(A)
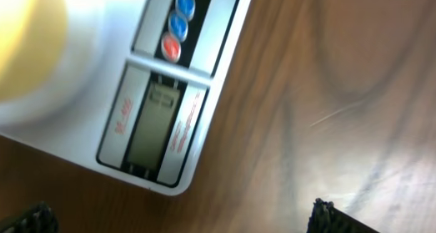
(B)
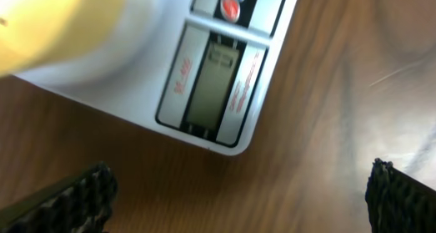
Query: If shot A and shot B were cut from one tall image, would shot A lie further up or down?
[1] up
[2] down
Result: 1
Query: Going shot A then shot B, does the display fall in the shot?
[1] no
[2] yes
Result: 1
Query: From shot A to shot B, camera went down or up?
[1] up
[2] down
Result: 2
